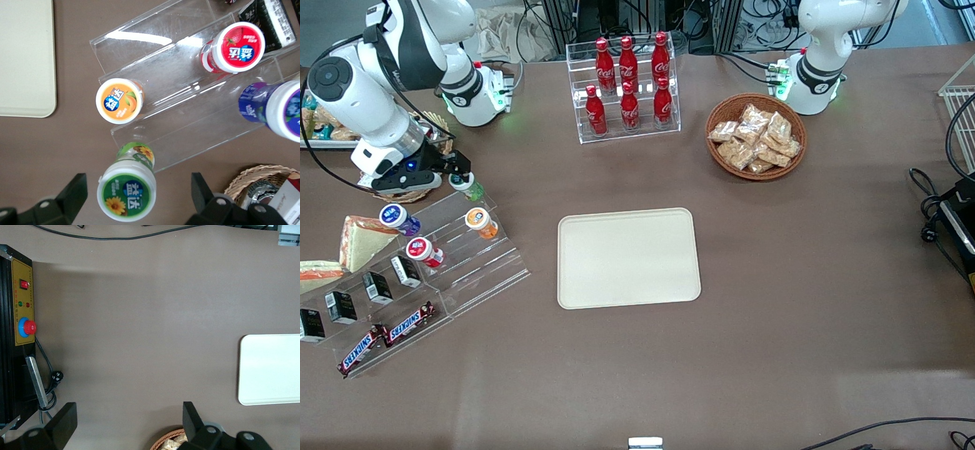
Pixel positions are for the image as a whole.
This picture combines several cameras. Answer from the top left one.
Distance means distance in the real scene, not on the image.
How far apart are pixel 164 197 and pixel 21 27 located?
0.478 m

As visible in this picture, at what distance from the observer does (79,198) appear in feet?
0.409

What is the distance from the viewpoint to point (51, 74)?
1.241ft

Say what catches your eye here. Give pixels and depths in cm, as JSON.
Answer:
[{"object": "green gum", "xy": [127, 193], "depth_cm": 16.3}]

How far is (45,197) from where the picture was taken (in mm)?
423

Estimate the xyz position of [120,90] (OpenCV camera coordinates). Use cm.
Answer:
(-3.7, -2.6, 21.2)

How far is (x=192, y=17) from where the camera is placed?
0.354 metres

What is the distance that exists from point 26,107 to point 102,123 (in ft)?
0.559

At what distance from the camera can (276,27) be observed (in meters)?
0.223

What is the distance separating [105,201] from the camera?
0.165m

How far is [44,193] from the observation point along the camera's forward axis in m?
0.421

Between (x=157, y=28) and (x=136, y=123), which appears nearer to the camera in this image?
(x=136, y=123)

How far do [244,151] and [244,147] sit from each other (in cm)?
1.1

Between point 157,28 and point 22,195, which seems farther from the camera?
point 22,195

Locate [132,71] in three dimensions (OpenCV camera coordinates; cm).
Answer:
(-4.0, -8.6, 37.1)

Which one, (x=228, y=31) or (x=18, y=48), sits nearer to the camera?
(x=228, y=31)

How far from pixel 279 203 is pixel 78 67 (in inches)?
17.80

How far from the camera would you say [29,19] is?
0.363 metres
